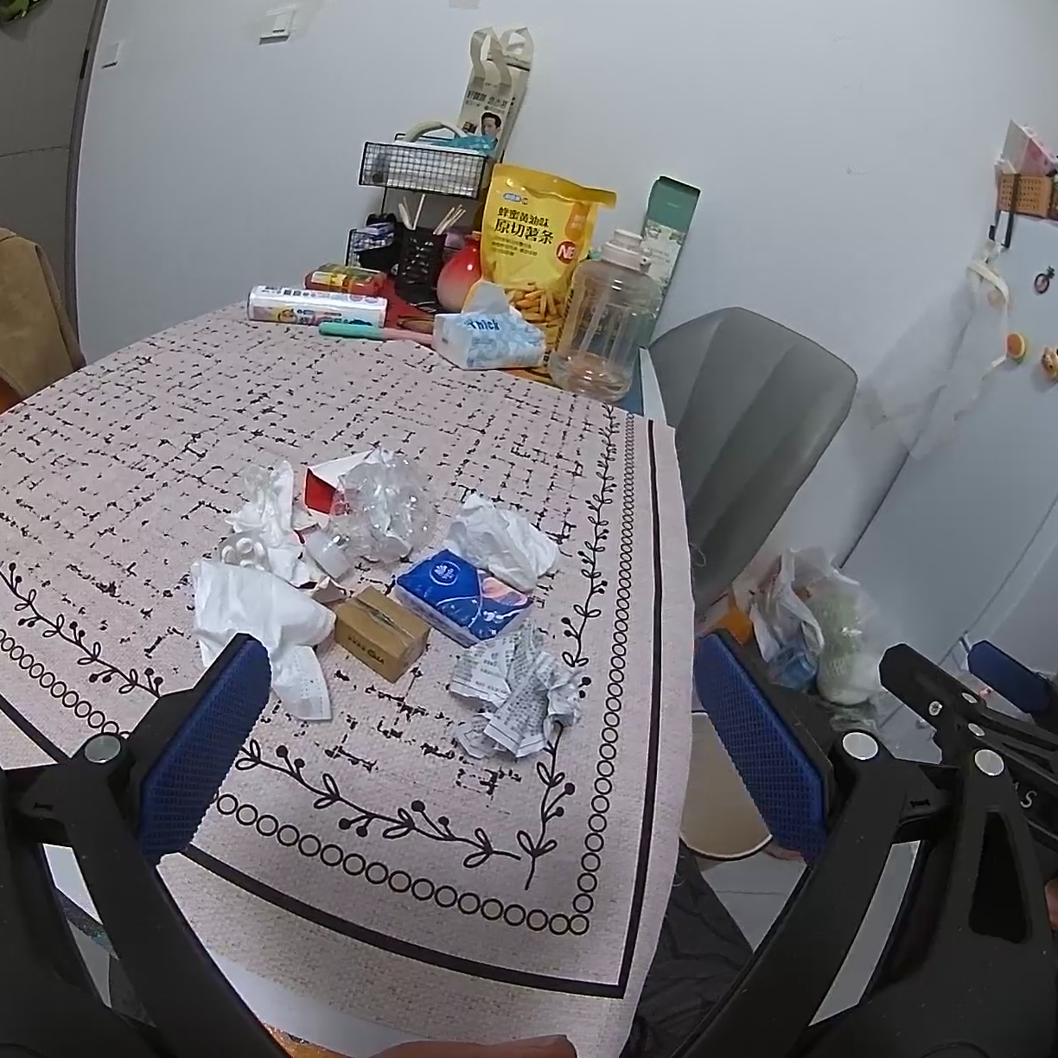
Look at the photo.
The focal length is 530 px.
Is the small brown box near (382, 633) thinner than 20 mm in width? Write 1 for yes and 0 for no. 0
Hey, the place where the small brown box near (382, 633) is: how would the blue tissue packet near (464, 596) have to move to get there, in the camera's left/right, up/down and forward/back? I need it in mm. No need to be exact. 43 mm to the left / 12 mm down / 42 mm back
